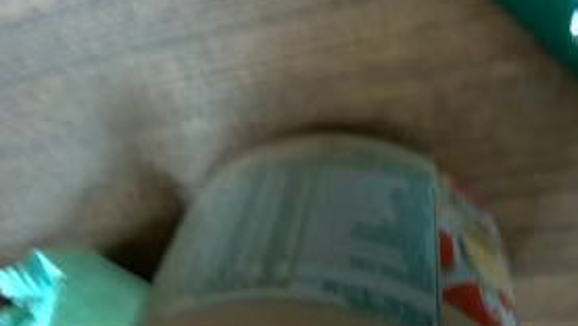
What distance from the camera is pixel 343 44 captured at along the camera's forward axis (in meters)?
0.123

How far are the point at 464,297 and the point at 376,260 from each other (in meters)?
0.014

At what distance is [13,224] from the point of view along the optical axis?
0.158 m

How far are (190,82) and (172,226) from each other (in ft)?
0.118

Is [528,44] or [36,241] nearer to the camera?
[528,44]

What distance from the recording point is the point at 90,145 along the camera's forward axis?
14.3cm

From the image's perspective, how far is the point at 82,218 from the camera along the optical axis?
0.154 m

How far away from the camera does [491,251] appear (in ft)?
0.386

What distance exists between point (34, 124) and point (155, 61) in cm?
3.3

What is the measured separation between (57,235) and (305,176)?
0.074 m

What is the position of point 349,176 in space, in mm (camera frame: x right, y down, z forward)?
(10, 2, 113)

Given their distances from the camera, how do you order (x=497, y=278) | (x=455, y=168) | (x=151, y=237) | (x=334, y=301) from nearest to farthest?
1. (x=334, y=301)
2. (x=497, y=278)
3. (x=455, y=168)
4. (x=151, y=237)

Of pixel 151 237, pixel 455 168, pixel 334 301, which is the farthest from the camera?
pixel 151 237

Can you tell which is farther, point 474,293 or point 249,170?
point 249,170

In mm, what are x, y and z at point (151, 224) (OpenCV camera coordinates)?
(-31, 14, 151)

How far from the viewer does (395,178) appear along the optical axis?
11.5 cm

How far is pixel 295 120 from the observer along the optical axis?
0.132m

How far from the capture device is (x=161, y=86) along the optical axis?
0.436 ft

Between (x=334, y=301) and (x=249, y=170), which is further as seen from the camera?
(x=249, y=170)

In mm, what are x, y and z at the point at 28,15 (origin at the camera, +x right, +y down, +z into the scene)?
(-51, -29, 130)

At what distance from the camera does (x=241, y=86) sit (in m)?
0.130

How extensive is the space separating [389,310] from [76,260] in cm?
7.0

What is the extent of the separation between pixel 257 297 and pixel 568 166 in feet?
0.232
